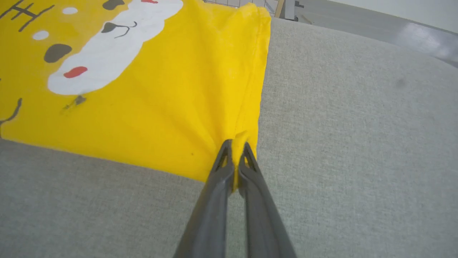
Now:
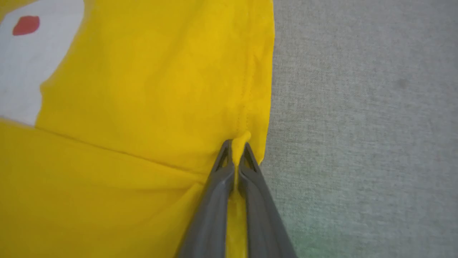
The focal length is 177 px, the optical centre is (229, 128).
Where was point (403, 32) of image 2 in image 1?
[352, 72]
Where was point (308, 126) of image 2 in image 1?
[293, 114]
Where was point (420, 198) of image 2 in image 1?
[357, 159]
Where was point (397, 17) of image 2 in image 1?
[350, 63]
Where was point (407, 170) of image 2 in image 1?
[349, 143]
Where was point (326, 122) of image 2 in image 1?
[304, 113]
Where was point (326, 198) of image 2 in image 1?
[302, 152]
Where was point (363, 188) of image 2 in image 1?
[323, 149]
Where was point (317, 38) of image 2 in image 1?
[301, 70]
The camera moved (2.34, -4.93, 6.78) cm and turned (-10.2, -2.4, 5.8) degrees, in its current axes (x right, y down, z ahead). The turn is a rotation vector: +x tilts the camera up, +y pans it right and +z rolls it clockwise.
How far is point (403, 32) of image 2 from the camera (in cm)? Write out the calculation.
Match in image 1: (352, 72)
Lens distortion: too large to triangulate
Estimated depth ≈ 12.0 cm
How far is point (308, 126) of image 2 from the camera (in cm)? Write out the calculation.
Match in image 1: (293, 114)
Lens distortion: small
Without the rotation = (293, 114) rotated by (10.2, 2.4, -5.8) degrees = (300, 74)
Disparity in y = 74 - 126 = -52 px
Pixels from centre = 74 - 128 = -54 px
Depth = (focal length * move down - pixels from centre * move ahead) / disparity = (177 * (-4.93) - (-54) * 6.78) / (-52) = (-872.61 - (-366.12)) / (-52) = -506.49 / (-52) = 9.7 cm
